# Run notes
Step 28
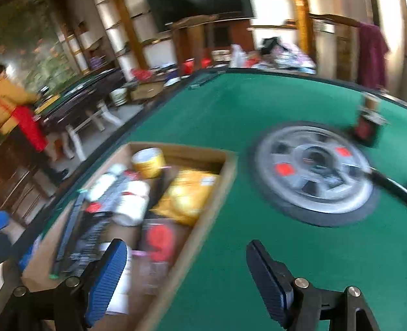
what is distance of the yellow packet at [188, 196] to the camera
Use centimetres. 23.0 cm.
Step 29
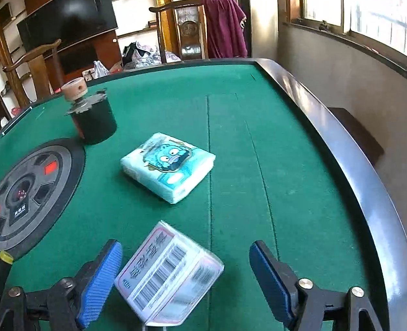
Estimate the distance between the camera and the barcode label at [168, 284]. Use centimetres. 8.3 cm.
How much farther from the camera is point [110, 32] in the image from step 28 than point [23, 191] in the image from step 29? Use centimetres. 205.4 cm.
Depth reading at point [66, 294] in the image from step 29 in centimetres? 5.1 cm.
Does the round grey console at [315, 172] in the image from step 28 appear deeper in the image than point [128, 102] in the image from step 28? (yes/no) No.
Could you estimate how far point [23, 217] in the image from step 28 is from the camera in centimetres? 131.5 cm.
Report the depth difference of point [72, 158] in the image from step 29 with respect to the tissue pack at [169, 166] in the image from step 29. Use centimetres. 6.0 cm.
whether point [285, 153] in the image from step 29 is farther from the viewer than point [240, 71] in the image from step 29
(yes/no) No.
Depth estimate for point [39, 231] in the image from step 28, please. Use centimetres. 26.7 cm.
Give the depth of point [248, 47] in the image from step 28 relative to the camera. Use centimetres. 191.4 cm.
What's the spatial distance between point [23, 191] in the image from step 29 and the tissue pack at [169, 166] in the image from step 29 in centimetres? 22.0 cm.
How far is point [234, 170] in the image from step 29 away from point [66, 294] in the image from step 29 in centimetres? 16.8 cm.
